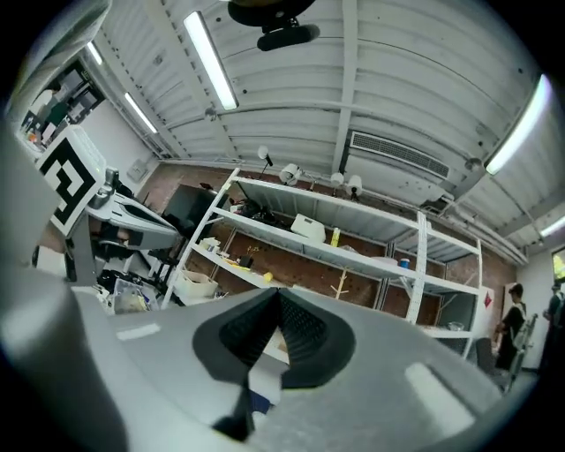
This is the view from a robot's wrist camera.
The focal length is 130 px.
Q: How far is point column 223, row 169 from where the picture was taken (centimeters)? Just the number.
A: 248.5
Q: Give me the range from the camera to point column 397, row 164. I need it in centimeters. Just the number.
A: 114.3
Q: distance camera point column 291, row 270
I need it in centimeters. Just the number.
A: 149.9
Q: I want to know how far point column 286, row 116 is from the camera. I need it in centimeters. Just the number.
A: 147.0
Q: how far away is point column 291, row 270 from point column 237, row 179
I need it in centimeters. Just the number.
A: 119.2
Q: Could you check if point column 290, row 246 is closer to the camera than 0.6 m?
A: No
